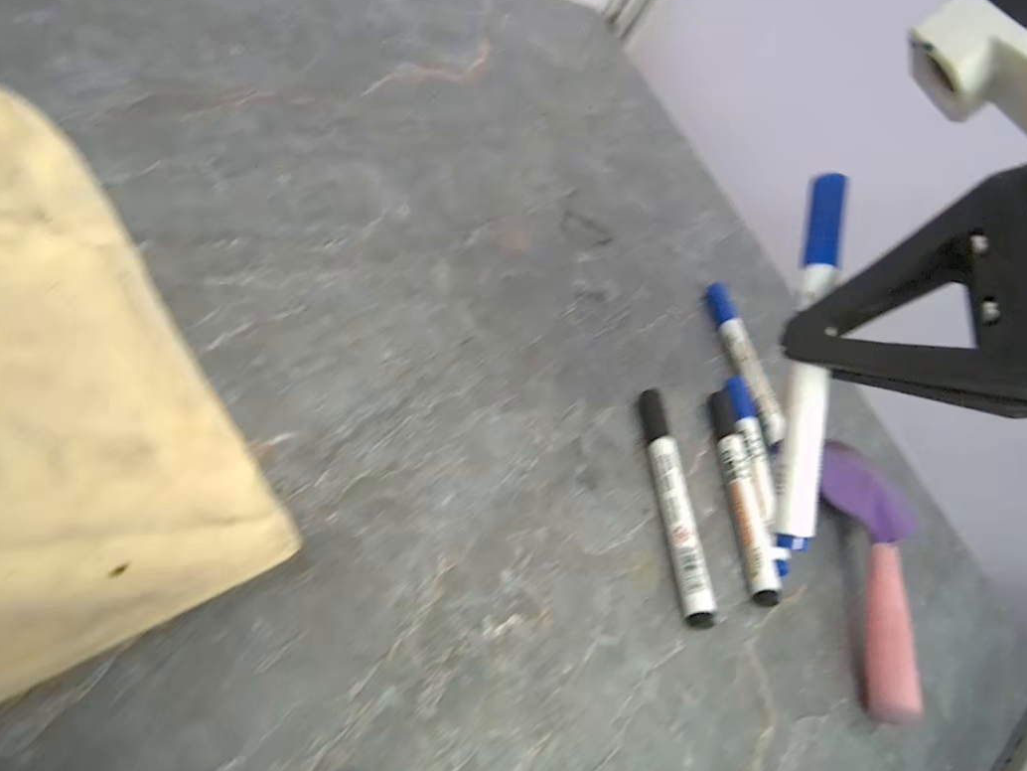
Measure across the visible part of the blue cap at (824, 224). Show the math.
Real size ~ 3.4 cm
Edges: (820, 264), (830, 173)
Apparent size = sqrt((830 - 820)**2 + (264 - 173)**2) = 92 px
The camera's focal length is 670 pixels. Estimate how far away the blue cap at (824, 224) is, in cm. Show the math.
Depth = focal length * real size / apparent size = 670 * 3.4 / 92 = 24.8 cm
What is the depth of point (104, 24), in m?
0.348
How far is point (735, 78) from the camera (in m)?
0.683
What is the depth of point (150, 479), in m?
0.243
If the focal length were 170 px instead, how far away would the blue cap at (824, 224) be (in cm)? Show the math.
Depth = focal length * real size / apparent size = 170 * 3.4 / 92 = 6.3 cm
